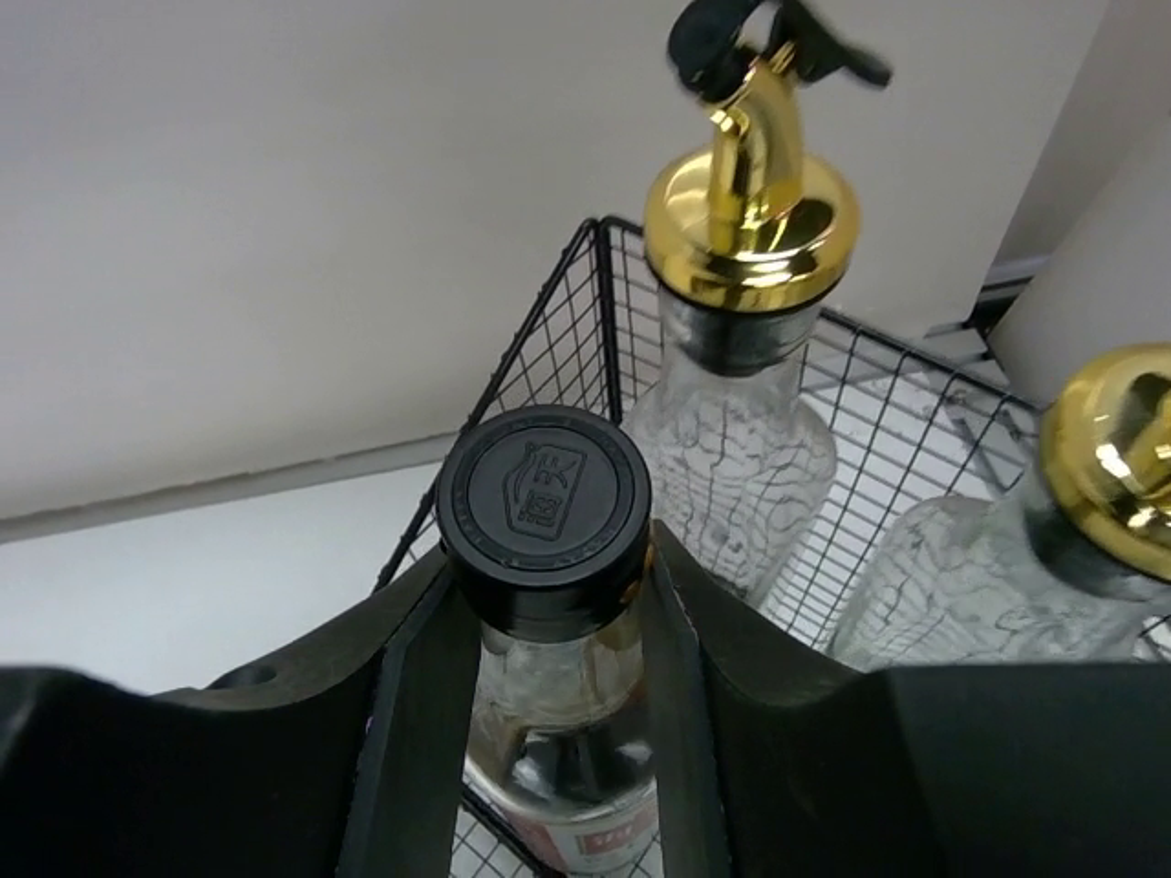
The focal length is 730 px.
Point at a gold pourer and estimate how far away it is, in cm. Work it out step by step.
Location: (1107, 425)
Edge pixels: (1105, 355), (1105, 551)
Size in pixels = 551 − 355 = 196 px
Physical size ≈ 2.7 cm
Distance from the camera = focal length × physical size / size in pixels = 730 × 2.7 / 196 = 10.1 cm
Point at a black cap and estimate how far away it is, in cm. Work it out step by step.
Location: (542, 503)
Edge pixels: (544, 406), (544, 641)
Size in pixels = 641 − 406 = 235 px
Physical size ≈ 3.6 cm
Distance from the camera = focal length × physical size / size in pixels = 730 × 3.6 / 235 = 11.2 cm
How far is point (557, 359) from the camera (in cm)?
46.4
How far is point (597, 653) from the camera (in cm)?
12.7
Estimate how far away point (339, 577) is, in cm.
42.6
